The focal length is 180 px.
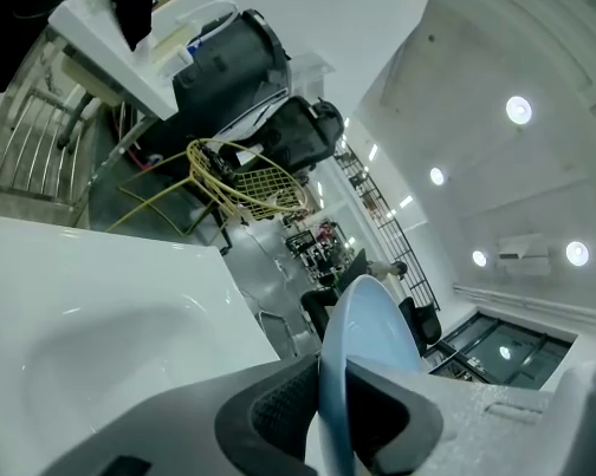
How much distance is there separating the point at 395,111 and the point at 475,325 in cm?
725.2

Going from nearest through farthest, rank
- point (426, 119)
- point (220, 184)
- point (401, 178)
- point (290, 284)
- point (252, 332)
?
point (252, 332), point (220, 184), point (290, 284), point (426, 119), point (401, 178)

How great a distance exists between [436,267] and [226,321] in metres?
6.538

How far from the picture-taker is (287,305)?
198.1 cm

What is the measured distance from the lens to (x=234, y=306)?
1.045ft

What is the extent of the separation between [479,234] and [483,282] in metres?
1.595

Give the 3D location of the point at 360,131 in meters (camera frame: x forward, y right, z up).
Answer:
(6.174, 2.212, 4.106)

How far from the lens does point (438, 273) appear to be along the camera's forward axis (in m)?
4.744

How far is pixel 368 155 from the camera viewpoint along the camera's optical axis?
19.902ft

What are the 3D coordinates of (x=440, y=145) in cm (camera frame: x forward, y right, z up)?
(412.2, 403.5, 290.7)

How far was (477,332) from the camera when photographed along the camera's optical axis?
9.617 ft

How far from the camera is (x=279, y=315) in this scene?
161.4 cm

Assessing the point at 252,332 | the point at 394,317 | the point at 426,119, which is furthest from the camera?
the point at 426,119

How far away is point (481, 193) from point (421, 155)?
224.7 cm

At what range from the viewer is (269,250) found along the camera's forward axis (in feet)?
8.433

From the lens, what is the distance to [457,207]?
168.50 inches

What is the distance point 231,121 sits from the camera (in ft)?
3.526

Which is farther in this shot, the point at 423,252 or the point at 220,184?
the point at 423,252

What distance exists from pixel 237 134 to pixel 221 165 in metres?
0.688

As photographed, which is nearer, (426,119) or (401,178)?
(426,119)

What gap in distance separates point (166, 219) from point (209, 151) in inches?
20.23

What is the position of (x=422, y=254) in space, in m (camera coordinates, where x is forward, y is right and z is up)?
(4.995, 4.050, -0.439)

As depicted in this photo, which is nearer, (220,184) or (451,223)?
(220,184)
